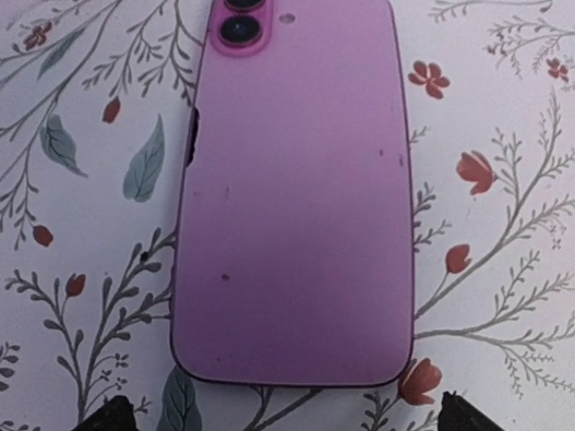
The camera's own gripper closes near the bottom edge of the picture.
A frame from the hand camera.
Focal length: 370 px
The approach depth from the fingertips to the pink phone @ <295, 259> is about 0.03 metres.
